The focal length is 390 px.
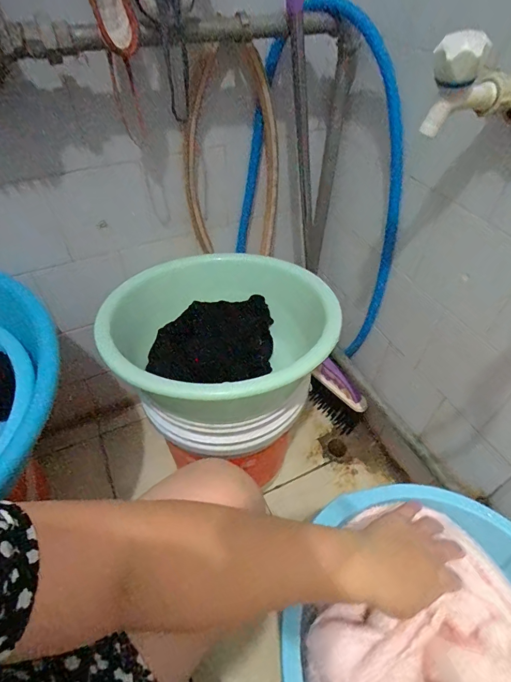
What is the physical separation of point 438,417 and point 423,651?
40.8 cm

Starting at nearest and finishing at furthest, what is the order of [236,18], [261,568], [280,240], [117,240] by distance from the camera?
[261,568] < [236,18] < [117,240] < [280,240]

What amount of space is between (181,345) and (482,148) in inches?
19.98

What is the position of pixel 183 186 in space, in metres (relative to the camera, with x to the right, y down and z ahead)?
(-0.125, -0.268, 0.666)

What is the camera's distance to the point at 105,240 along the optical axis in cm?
70.0

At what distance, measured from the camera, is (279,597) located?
31.1 cm

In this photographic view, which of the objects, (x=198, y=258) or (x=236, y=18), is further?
(x=198, y=258)

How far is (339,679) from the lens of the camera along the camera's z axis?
0.387m

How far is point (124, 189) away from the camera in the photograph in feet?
2.076

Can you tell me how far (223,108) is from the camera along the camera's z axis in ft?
2.035

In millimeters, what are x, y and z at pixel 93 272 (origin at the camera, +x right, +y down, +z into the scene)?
(-313, -132, 743)

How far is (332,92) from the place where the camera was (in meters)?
0.633

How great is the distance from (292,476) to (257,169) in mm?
666

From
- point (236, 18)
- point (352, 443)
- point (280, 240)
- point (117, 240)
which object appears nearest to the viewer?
point (236, 18)

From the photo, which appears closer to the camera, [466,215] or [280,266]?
[466,215]

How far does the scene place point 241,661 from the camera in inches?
26.52

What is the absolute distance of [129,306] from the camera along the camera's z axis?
2.166 ft

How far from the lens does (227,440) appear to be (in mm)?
584

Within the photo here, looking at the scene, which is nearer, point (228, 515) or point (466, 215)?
point (228, 515)

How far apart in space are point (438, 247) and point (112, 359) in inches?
19.86

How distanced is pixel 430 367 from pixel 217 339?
388 mm

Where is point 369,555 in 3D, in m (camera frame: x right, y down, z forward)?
(0.097, 0.183, 0.328)

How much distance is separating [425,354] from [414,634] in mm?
444
